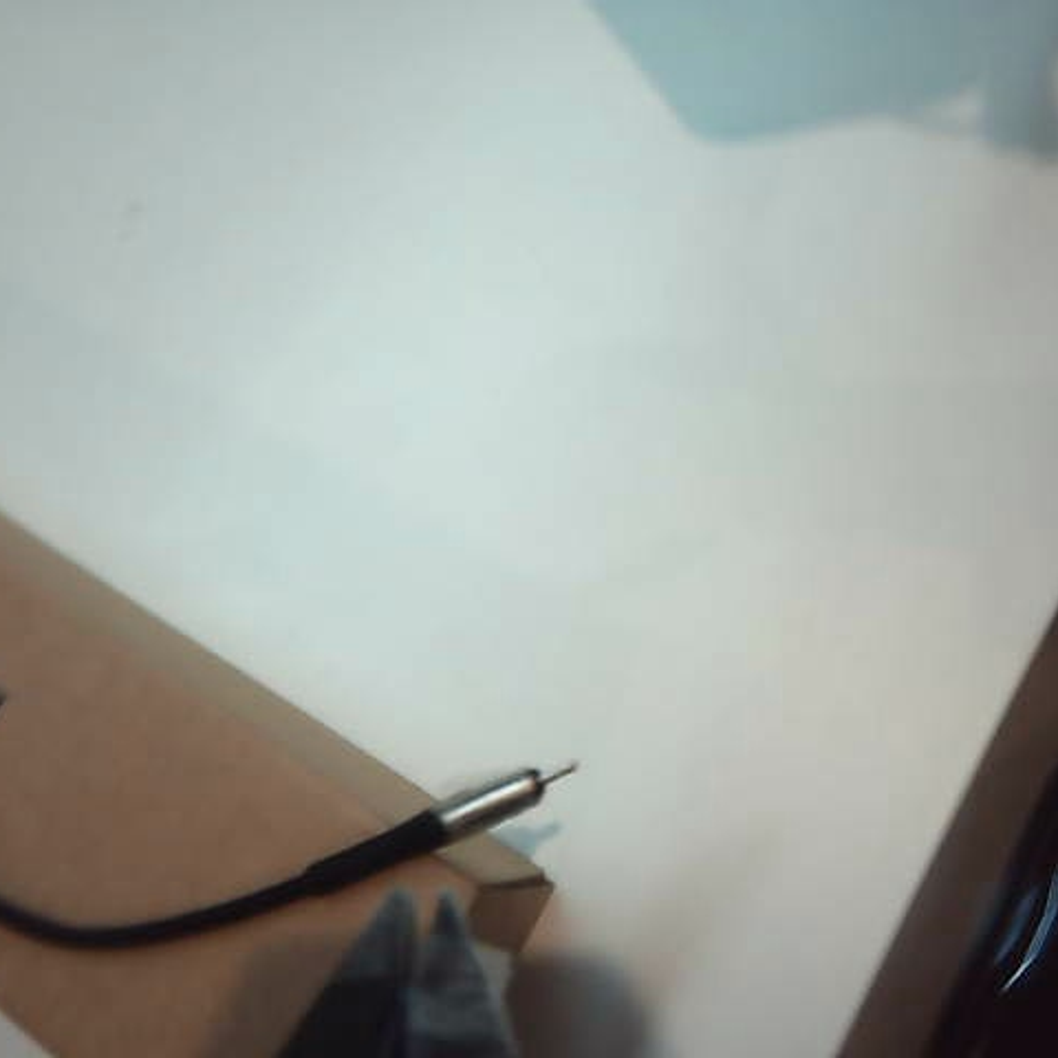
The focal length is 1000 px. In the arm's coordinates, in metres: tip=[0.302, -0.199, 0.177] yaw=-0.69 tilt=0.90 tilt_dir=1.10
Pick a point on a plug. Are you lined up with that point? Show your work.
Plug: pixel (505, 790)
Spot straight below the gripper: (639, 926)
Gap right in the picture ≈ -0.011 m
Gap up in the picture ≈ 0.022 m
Picture right, in the arm's axes = (cos(yaw), sin(yaw)) = (cos(-0.69), sin(-0.69)) = (0.771, -0.637)
Picture up, in the arm's axes = (-sin(yaw), cos(yaw)) = (0.637, 0.771)
Move = gap right × picture right + gap up × picture up = -0.011 × (0.771, -0.637) + 0.022 × (0.637, 0.771) = (0.006, 0.024) m
New position = tip + move = (0.302, -0.199) + (0.006, 0.024) = (0.308, -0.175) m
Distance to move = √(0.006² + 0.024²) = 0.025 m
Lined up (within 0.02 m)? 0.025 ≥ 0.02, so no
